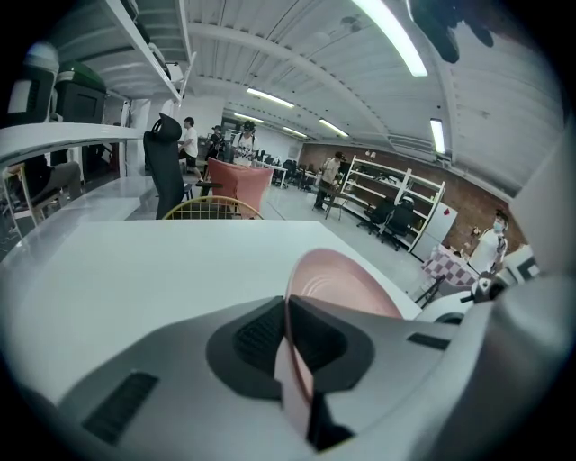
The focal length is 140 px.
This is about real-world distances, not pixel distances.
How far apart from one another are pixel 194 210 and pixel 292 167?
5.26m

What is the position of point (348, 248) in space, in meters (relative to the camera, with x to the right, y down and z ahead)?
(0.205, 0.057, 0.424)

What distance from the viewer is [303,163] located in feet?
19.23

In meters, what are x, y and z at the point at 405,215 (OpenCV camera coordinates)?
(2.966, -0.381, 2.753)

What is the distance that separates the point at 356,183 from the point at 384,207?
1.58 m

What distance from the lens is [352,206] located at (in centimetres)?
449.3

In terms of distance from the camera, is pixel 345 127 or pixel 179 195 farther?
pixel 345 127

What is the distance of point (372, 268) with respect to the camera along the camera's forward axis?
1.135ft

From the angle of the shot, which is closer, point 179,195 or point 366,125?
point 179,195

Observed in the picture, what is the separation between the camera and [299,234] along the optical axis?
1.351 feet

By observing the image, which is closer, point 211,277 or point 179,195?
point 211,277

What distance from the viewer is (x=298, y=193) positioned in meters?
4.71

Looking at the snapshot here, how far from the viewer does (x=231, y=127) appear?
4.51 meters

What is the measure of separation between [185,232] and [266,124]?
6.05 meters

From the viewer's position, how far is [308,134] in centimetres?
497.4

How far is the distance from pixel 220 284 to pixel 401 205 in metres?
4.23

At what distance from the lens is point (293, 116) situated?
4052 mm

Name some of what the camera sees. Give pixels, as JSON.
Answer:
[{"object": "plate", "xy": [346, 284]}]
